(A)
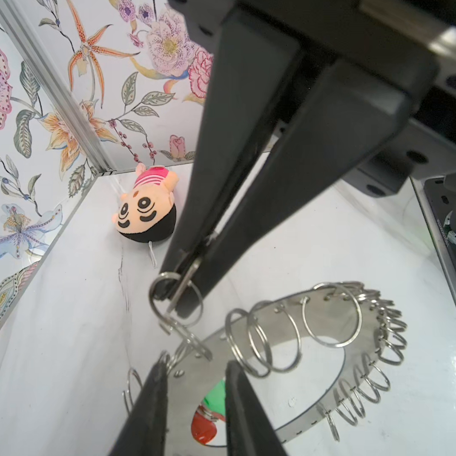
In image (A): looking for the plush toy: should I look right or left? Left
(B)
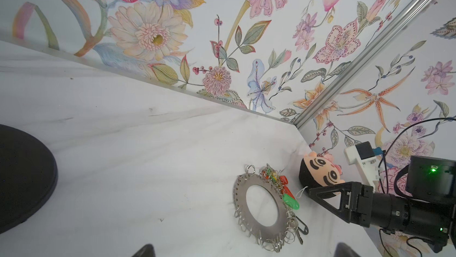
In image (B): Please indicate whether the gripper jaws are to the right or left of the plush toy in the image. Left
